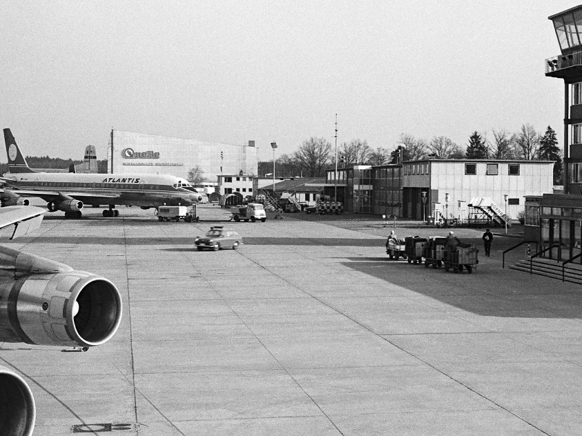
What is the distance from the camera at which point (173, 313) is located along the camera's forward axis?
2954 centimetres

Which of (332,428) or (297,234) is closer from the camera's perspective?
(332,428)

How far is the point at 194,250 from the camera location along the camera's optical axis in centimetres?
5557

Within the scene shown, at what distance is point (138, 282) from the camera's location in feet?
125

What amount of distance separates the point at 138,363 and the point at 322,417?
22.3 feet

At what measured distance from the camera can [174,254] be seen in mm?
51988

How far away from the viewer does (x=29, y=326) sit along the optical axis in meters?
7.56

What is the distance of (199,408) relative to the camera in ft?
55.5

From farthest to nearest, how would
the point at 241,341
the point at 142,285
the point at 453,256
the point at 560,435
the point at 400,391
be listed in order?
the point at 453,256 → the point at 142,285 → the point at 241,341 → the point at 400,391 → the point at 560,435

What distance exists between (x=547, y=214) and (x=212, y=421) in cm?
3677

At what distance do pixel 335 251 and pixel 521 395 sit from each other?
38.7 m

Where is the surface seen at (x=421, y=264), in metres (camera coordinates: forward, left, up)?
(48.76, -7.86, -2.81)

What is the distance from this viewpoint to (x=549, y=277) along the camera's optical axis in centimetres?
4247

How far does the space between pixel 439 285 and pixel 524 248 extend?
77.0ft

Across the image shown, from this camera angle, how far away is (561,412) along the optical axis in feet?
54.9

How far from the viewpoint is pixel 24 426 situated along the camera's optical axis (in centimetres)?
597

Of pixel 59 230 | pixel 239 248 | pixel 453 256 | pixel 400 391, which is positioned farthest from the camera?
pixel 59 230

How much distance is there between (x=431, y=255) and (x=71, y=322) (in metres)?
40.7

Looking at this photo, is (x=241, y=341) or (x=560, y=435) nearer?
(x=560, y=435)

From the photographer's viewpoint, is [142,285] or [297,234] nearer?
[142,285]

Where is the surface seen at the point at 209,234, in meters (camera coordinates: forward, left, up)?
(57.34, 5.77, -1.15)

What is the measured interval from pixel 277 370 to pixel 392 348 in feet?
14.0

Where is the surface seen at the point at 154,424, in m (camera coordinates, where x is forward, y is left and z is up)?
(15.74, 2.65, -4.01)
